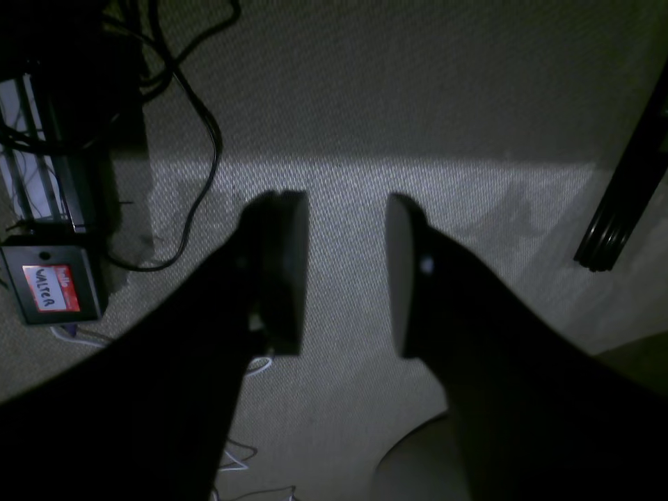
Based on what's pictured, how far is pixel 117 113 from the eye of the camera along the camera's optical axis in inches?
7.19

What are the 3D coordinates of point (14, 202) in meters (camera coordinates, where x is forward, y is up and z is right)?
(0.194, 0.024, -0.160)

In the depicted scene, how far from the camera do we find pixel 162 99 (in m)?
0.187

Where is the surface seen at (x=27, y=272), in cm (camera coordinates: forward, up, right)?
(19.2, -1.1, -15.2)

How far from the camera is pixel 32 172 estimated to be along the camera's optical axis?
0.183m

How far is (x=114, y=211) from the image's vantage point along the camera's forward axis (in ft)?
0.681

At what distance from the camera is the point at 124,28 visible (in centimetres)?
17.1

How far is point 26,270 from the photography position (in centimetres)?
19.1

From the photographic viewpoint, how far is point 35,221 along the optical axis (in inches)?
7.63

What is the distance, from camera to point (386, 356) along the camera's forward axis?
0.299 m

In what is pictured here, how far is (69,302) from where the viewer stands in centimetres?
20.3

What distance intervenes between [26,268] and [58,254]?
17mm

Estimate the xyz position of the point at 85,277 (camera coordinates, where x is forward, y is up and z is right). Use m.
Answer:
(0.199, -0.014, -0.127)

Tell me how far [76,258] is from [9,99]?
7.5cm

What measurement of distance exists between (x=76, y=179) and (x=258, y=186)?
87 millimetres
